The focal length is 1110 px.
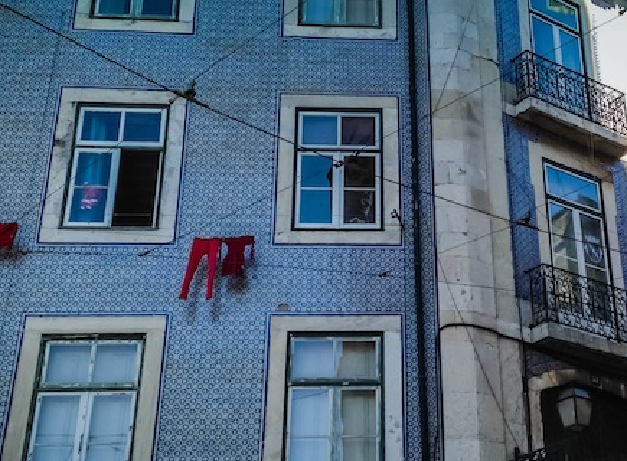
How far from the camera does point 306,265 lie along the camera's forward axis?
12.6 m

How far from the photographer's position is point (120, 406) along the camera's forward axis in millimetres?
11914

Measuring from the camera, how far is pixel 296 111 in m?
13.6

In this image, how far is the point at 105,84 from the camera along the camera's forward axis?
13.7 meters

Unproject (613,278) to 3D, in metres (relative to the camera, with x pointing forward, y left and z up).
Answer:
(14.23, -3.90, -0.63)

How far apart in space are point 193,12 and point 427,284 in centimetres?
470

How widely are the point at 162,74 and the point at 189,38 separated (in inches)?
24.9

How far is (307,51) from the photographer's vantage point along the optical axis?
13998 millimetres

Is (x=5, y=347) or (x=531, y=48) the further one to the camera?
(x=531, y=48)

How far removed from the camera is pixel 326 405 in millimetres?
12023

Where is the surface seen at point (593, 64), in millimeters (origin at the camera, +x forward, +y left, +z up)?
(15834, -4072, 2423)

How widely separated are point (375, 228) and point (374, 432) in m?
2.39

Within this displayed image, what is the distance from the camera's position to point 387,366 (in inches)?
476

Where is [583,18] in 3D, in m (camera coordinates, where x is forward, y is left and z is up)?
(16.21, -4.02, 3.17)

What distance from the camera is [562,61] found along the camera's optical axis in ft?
51.2

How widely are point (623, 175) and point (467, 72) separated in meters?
2.89

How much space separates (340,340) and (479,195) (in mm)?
2558

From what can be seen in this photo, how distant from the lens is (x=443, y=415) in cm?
1183

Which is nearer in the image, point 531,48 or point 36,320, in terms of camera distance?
point 36,320

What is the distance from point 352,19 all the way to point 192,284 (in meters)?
4.31

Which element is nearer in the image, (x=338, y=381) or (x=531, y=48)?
(x=338, y=381)
